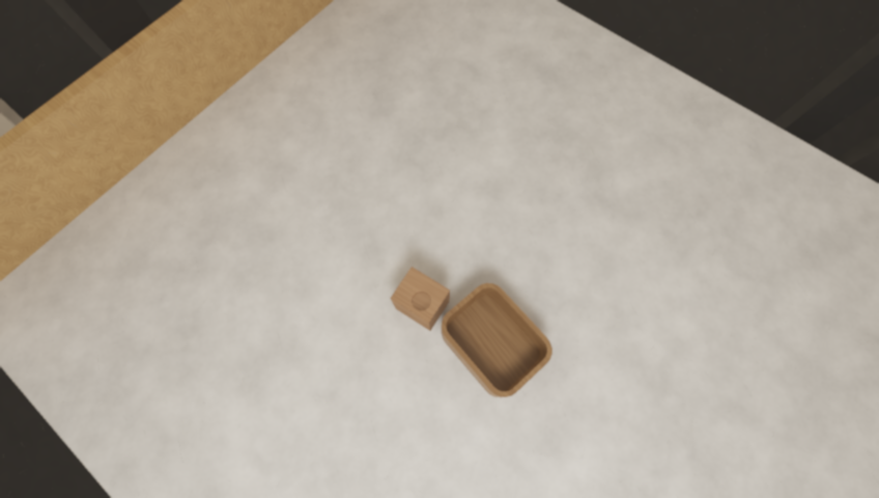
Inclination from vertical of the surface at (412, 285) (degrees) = 90
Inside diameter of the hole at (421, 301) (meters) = 0.03
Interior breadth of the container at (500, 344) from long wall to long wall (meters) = 0.09
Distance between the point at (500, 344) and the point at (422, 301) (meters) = 0.13
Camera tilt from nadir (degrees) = 19
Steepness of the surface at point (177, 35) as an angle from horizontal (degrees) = 90
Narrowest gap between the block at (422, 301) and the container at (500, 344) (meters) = 0.01
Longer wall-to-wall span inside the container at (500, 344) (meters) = 0.12
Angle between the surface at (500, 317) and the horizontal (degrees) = 1
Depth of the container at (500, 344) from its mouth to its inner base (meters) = 0.05
